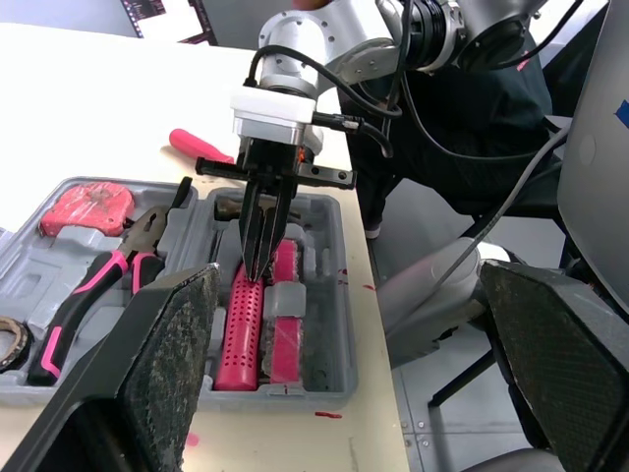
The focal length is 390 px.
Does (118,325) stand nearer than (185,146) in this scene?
Yes

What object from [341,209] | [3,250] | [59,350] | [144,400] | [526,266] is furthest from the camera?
[341,209]

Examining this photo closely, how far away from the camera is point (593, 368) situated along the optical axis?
63 mm

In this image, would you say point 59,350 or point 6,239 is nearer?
point 59,350

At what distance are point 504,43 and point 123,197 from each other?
0.34m

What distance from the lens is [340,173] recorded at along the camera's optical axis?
0.905 feet

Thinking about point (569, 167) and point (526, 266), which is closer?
point (526, 266)

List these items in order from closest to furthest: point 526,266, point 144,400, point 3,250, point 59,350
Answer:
point 144,400 < point 526,266 < point 59,350 < point 3,250

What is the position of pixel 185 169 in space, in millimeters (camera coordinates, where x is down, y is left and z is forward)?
(-70, 137, 402)

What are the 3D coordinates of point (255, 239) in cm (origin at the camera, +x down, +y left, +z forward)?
(0.2, 4.2, 26.7)

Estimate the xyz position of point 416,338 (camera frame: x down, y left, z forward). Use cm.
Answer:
(12.3, -12.0, 46.6)

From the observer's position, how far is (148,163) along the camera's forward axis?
0.40 m

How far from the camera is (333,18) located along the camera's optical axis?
270mm

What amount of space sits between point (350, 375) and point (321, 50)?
216 millimetres

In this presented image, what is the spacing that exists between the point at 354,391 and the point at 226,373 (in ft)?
0.25

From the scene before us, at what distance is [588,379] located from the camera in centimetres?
6.4

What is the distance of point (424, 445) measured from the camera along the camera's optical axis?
899 mm

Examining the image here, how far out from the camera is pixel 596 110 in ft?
0.75

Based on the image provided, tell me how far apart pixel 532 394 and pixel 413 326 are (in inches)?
15.04

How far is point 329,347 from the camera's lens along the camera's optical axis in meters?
0.25

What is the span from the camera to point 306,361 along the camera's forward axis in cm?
24.2

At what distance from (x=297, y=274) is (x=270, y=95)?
0.423ft

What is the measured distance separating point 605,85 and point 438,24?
128mm
